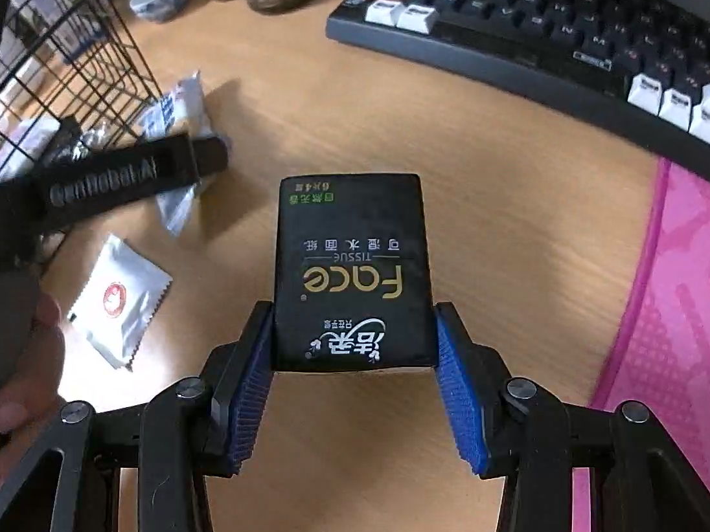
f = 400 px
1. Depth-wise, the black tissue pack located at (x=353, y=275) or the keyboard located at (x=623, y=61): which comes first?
black tissue pack
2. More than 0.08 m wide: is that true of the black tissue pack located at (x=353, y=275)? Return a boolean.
false
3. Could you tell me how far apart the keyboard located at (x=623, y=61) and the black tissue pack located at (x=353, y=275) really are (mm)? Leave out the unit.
178
